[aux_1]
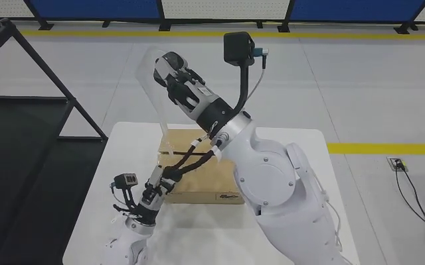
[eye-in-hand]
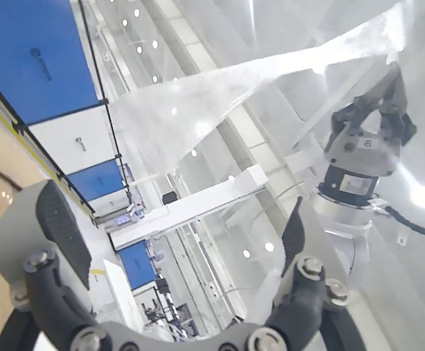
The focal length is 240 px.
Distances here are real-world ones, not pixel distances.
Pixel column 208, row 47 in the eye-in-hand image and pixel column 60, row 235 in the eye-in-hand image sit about 6.24 m from each other.
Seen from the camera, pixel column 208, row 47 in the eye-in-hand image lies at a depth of 5.58 m.
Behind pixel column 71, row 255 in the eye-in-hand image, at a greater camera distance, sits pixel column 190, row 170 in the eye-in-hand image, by 6.49 m.
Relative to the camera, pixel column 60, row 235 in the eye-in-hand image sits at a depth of 0.08 m.
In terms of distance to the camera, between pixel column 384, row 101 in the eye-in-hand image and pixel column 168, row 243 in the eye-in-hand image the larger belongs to pixel column 168, row 243 in the eye-in-hand image.
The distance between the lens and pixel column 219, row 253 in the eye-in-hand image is 6.52 m.
